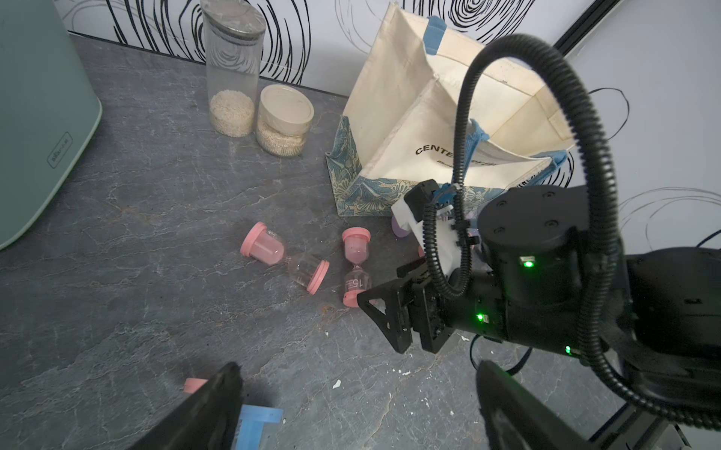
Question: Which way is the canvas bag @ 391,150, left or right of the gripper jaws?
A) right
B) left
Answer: A

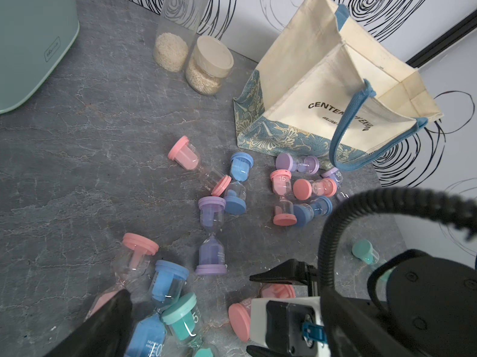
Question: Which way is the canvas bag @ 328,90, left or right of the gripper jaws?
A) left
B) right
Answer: B

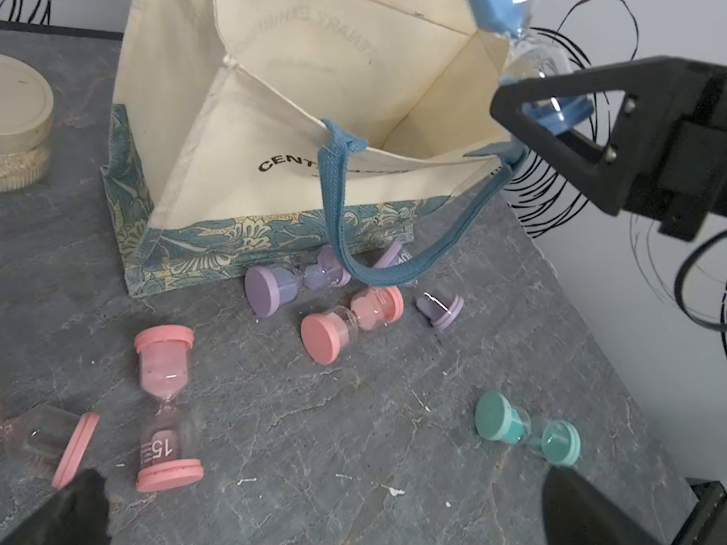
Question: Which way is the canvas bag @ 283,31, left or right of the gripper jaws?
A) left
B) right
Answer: A

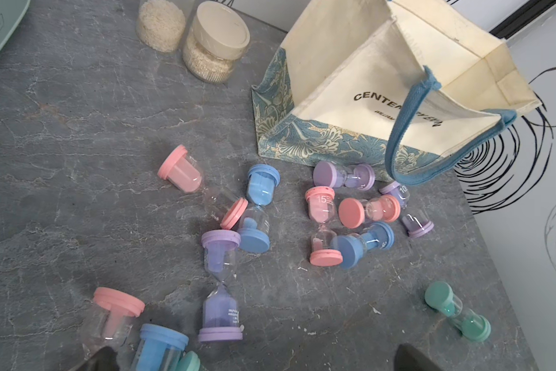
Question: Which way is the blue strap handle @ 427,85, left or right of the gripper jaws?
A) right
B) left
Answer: A

